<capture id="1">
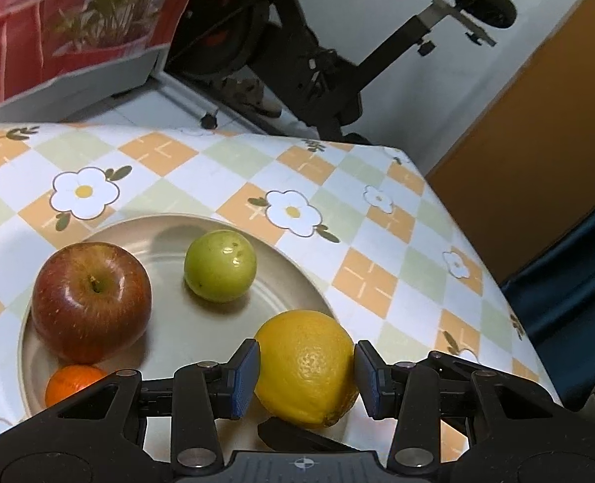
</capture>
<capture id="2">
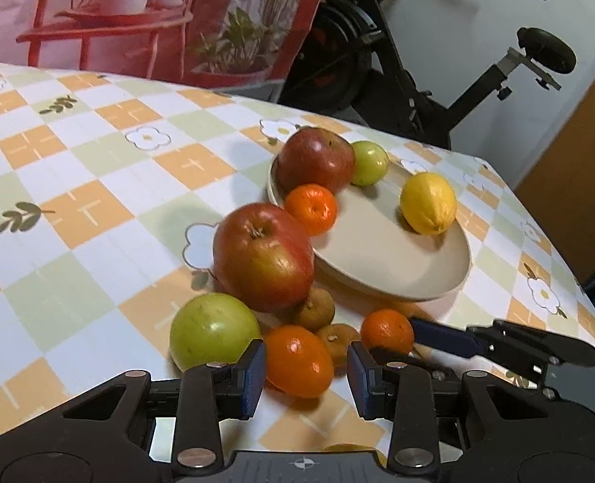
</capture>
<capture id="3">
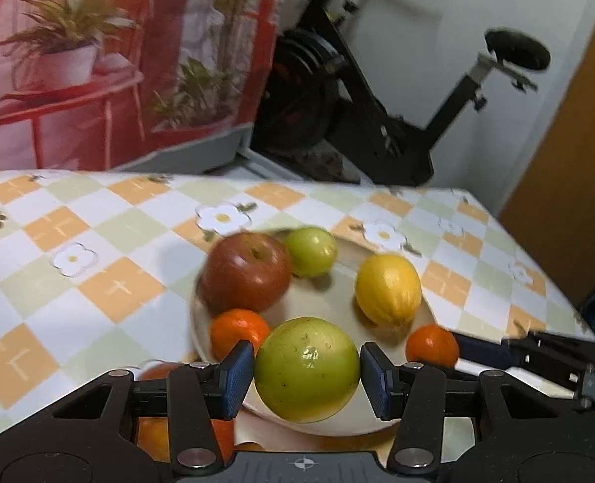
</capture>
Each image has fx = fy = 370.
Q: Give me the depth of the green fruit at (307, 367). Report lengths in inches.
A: Approximately 5.2 inches
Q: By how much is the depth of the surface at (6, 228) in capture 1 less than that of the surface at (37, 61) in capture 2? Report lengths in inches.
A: 14.3 inches
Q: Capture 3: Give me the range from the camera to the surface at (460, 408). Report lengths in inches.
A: Approximately 3.6 inches
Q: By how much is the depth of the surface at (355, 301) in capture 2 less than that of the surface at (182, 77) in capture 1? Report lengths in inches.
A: 36.3 inches
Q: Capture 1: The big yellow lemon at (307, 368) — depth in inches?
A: Approximately 5.8 inches
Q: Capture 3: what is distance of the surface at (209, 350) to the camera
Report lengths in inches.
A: Approximately 8.9 inches
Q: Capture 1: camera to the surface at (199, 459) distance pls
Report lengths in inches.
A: Approximately 2.4 inches
